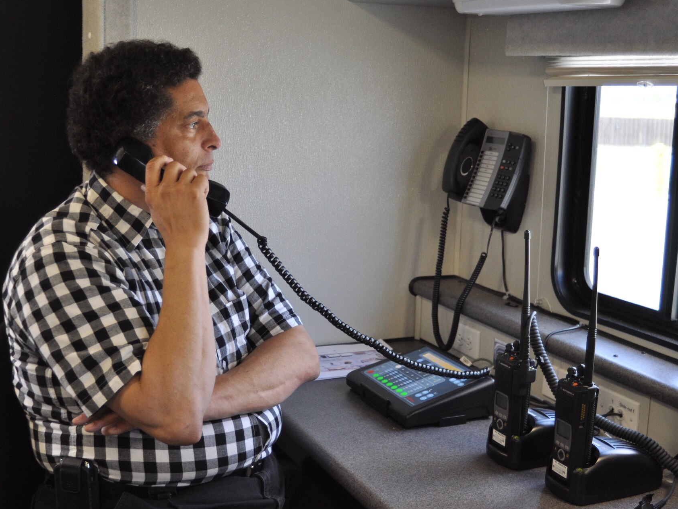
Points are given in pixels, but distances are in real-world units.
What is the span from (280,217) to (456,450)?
0.91m

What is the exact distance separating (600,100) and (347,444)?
112 cm

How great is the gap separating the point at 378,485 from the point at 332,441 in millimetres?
230

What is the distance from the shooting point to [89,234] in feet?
4.51

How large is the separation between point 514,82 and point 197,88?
3.32ft

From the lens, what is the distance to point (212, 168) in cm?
187

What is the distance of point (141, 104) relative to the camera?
1.46 m

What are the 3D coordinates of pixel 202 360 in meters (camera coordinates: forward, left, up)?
(1.29, 0.25, -0.19)

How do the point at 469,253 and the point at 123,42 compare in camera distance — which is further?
the point at 469,253

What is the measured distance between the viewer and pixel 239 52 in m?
2.03

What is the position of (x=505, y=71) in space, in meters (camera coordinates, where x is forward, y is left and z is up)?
(2.14, -0.50, 0.55)

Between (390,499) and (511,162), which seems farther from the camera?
(511,162)

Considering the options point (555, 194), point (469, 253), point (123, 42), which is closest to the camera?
point (123, 42)

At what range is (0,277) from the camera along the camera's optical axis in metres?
2.23

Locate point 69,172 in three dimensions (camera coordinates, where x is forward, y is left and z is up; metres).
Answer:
(2.26, 0.86, 0.26)

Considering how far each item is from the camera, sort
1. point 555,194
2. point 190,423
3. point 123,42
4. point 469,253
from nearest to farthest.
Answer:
point 190,423, point 123,42, point 555,194, point 469,253

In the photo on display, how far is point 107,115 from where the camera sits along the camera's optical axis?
4.84 ft

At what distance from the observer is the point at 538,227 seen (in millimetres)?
2063

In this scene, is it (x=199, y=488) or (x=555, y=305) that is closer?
(x=199, y=488)

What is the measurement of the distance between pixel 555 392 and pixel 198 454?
0.73 metres

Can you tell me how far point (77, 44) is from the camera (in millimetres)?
2182

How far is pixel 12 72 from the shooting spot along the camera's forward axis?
7.01 feet

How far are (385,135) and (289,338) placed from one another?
0.85m
